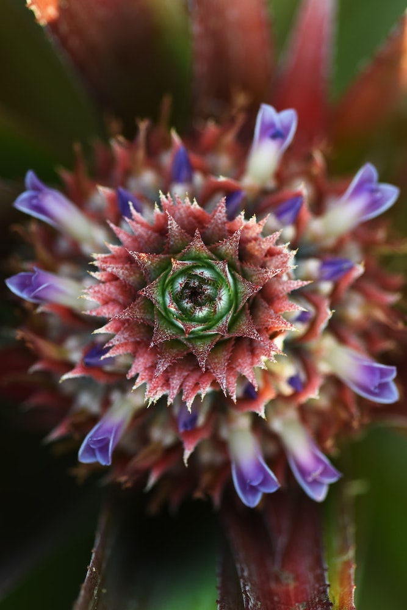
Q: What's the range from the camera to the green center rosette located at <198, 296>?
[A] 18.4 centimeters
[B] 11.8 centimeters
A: A
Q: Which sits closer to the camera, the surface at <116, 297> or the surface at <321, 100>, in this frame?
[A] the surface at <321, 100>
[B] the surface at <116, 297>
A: B
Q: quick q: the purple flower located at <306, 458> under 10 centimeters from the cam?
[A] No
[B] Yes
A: A
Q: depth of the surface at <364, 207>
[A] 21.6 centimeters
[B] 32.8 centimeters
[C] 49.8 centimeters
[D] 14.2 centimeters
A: A
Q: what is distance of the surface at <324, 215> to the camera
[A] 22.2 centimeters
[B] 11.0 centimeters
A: A
